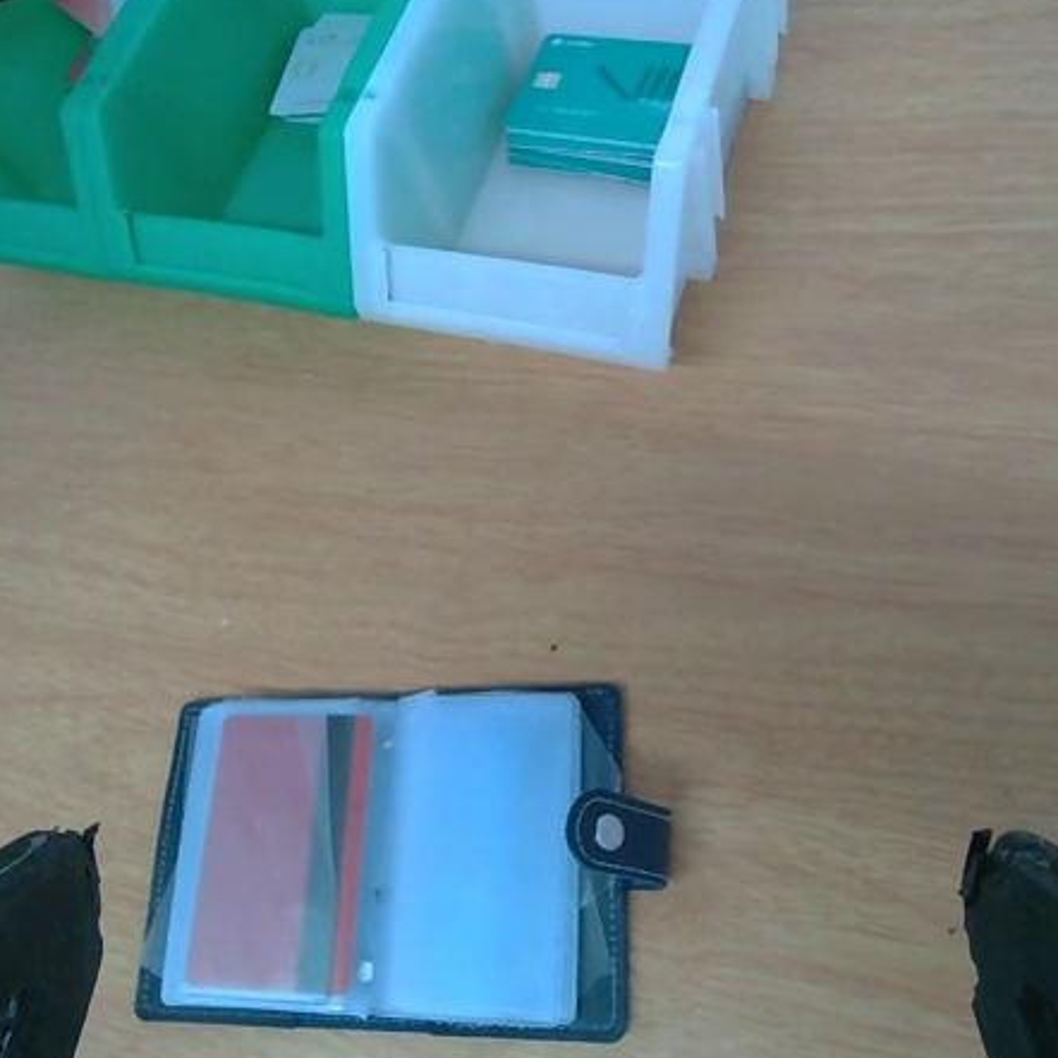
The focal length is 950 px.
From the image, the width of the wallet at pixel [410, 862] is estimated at 10.1 cm.
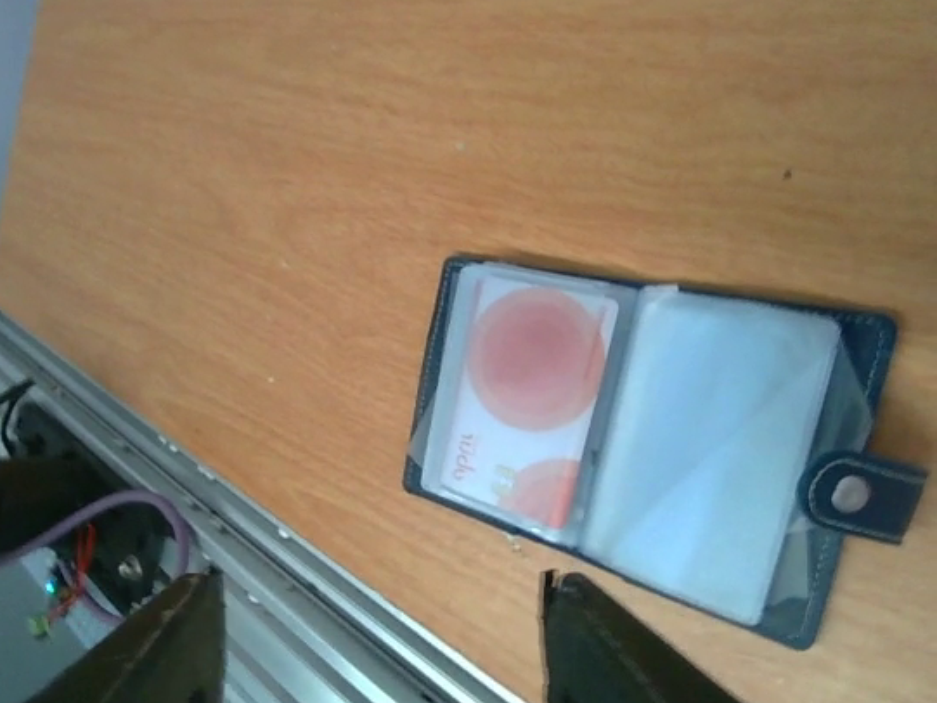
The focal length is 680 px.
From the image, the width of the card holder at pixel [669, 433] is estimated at 10.0 cm.
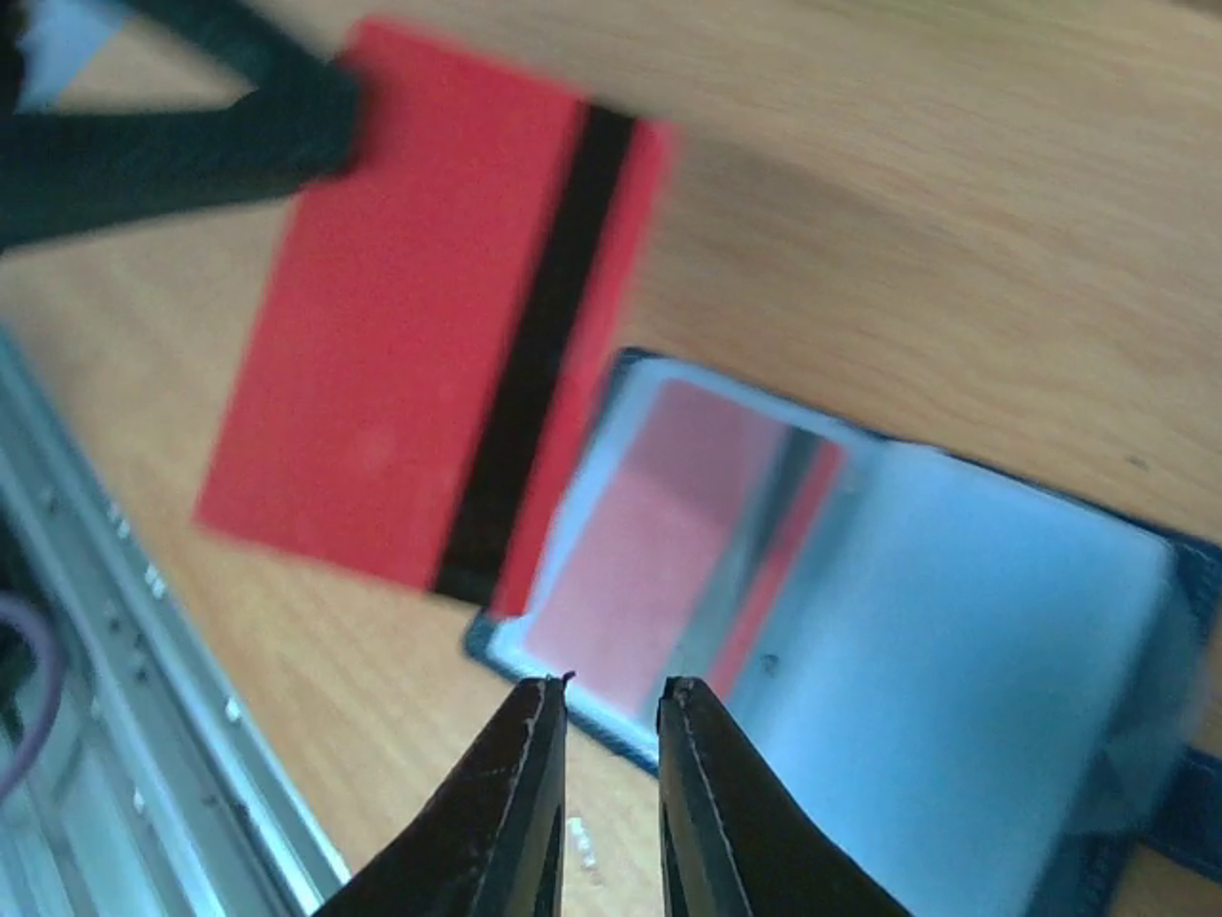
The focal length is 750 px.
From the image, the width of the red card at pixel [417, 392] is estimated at 5.1 cm.
